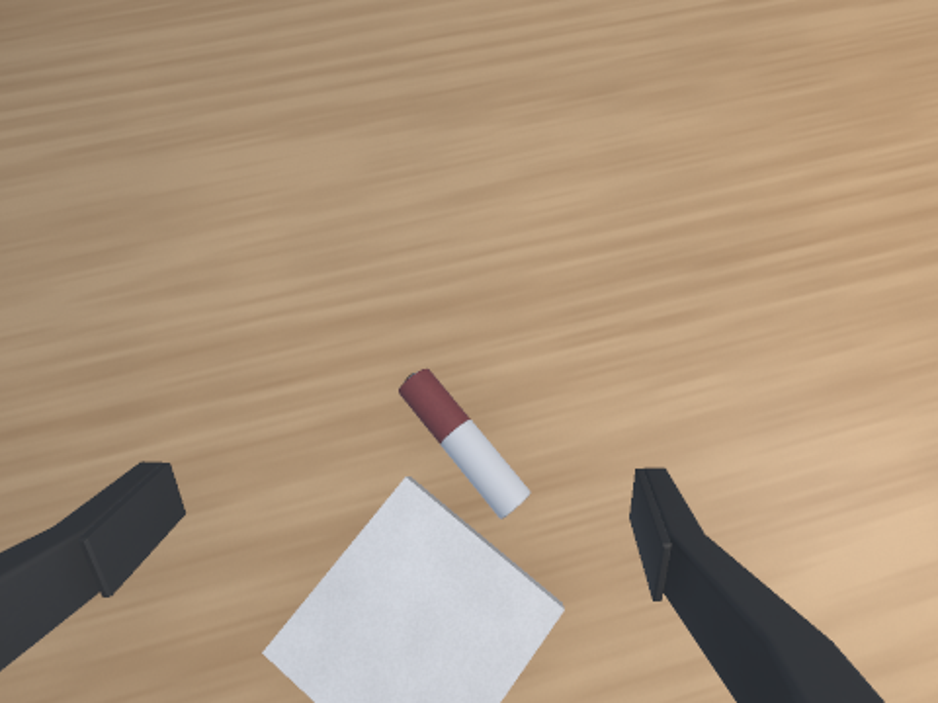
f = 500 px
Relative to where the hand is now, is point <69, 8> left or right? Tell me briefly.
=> Relative to the gripper, point <69, 8> is on the left.
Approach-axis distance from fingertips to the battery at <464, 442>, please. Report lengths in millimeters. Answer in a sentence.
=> Along where the gripper points, the separation between its tips and the battery at <464, 442> is 21 millimeters.
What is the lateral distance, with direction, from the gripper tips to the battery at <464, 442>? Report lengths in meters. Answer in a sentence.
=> The side-to-side move that centers the gripper on the battery at <464, 442> is 0.010 meters to the right.
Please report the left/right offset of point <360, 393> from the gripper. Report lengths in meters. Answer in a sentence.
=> Lining my fingers up with point <360, 393> takes a sideways move of 0.021 meters to the left.
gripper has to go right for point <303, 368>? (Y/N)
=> N.
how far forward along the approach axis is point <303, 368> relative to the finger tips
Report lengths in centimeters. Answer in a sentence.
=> Looking down the gripper's axis, the fingertips are behind point <303, 368> by 4.1 centimeters.
